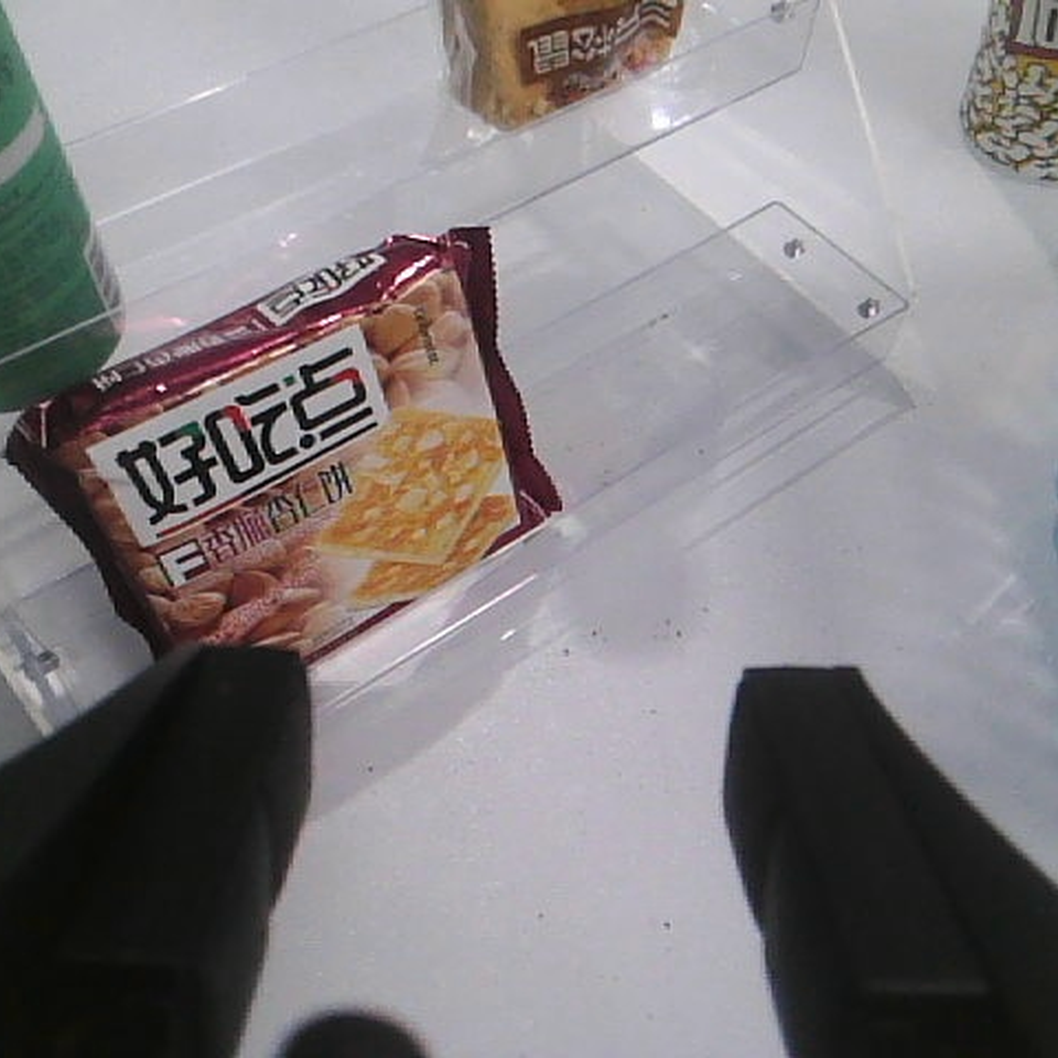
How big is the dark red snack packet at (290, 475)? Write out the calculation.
True span ≈ 13.7 cm
Opposite edges: (99, 565), (509, 374)
Span in the image = sqrt((509 - 99)^2 + (565 - 374)^2) = 452 px
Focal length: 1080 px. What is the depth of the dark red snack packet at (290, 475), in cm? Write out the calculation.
Depth = focal length * true span / span in the image = 1080 * 13.7 / 452 = 32.7 cm
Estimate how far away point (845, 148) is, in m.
0.548
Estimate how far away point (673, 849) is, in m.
0.343
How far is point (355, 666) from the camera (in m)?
0.379
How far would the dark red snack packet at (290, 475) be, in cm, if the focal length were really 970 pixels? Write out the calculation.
Depth = focal length * true span / span in the image = 970 * 13.7 / 452 = 29.4 cm
